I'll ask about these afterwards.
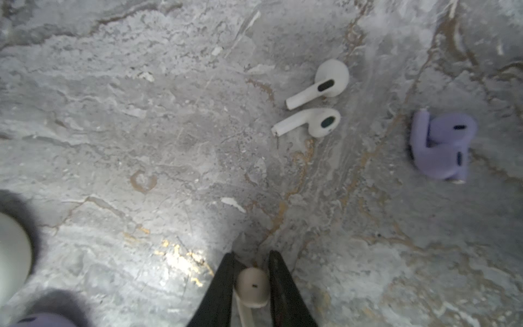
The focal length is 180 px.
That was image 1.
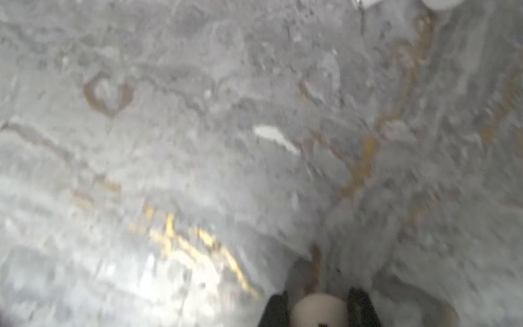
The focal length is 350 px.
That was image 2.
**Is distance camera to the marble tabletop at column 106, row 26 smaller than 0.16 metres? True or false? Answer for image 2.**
true

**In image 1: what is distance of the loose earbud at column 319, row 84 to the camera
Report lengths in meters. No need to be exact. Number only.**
0.09

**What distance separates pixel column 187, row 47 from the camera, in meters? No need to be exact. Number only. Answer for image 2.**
0.10

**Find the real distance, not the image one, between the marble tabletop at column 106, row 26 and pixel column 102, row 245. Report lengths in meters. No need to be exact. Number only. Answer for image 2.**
0.06

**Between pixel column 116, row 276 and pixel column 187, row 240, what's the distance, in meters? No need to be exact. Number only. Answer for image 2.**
0.02

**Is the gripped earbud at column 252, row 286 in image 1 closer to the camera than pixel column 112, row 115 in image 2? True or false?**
true

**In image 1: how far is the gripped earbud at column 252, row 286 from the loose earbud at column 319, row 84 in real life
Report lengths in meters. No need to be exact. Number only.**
0.09

